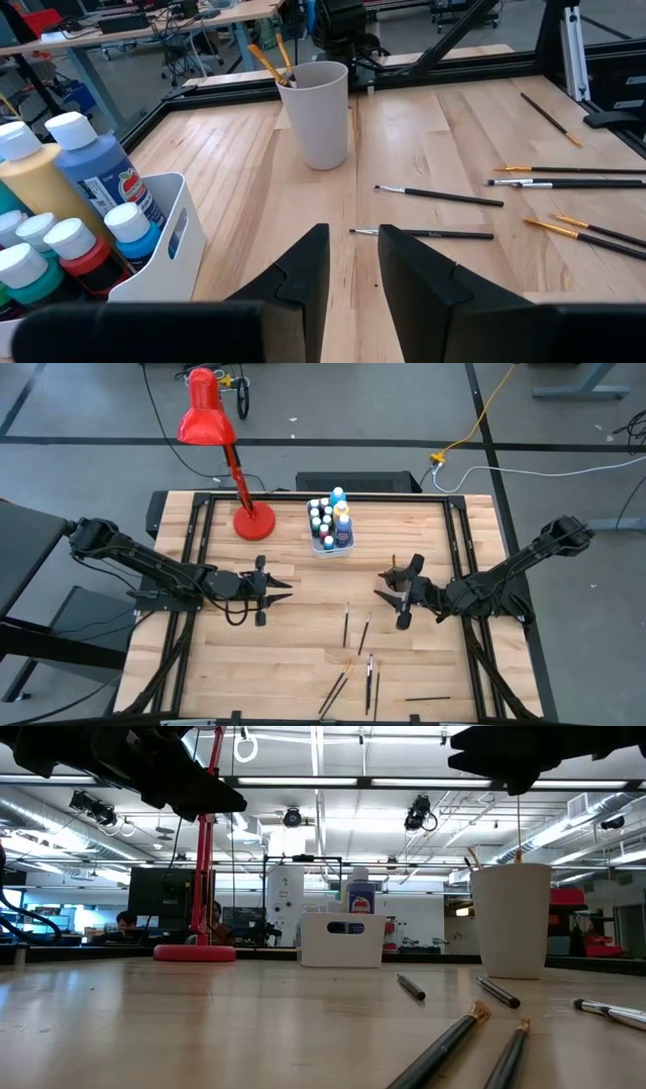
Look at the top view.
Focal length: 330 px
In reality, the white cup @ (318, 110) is 7 cm wide.
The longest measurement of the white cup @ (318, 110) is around 13 cm.
